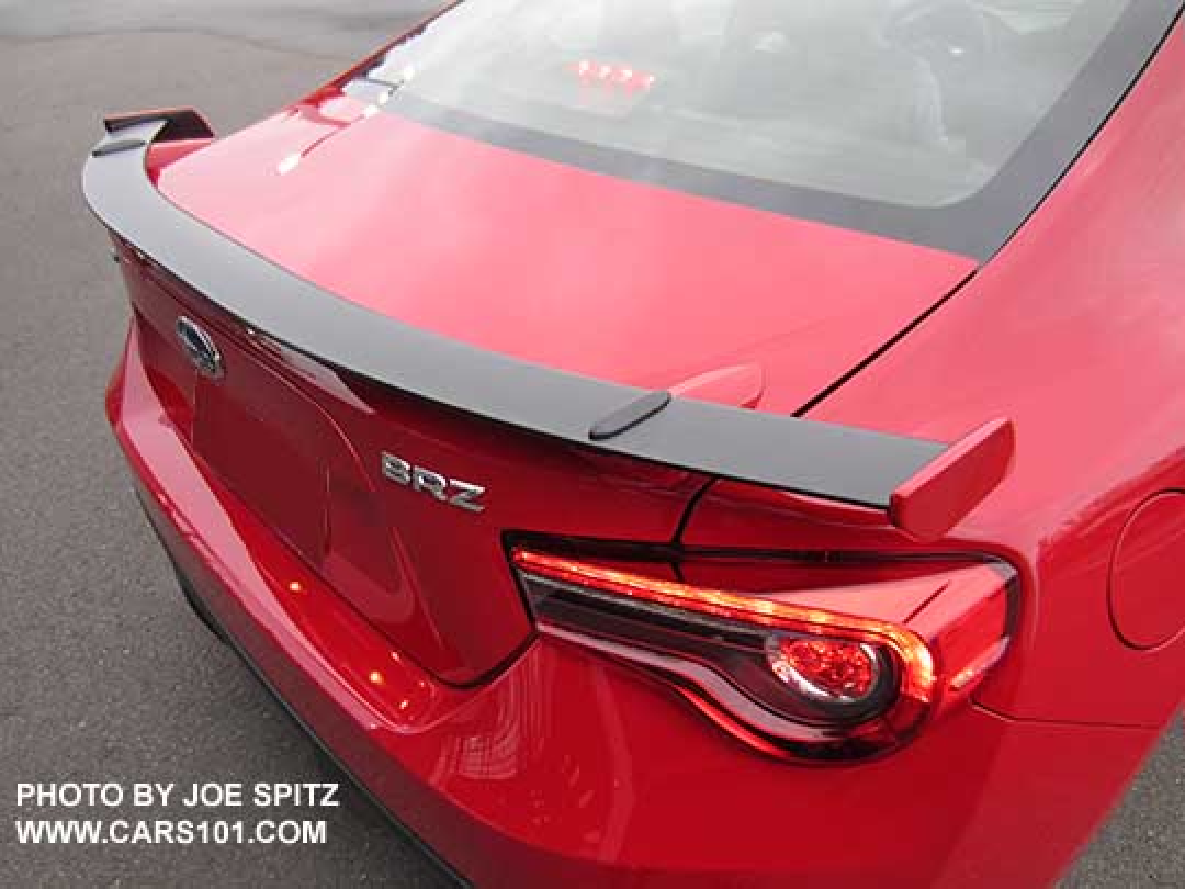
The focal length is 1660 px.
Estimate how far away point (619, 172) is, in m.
1.900
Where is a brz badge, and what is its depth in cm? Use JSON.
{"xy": [433, 484], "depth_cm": 159.4}
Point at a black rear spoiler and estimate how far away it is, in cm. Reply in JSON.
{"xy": [532, 387], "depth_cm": 150.5}
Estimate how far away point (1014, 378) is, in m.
1.567
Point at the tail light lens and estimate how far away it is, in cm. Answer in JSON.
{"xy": [788, 637], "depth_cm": 148.1}
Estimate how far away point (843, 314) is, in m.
1.624
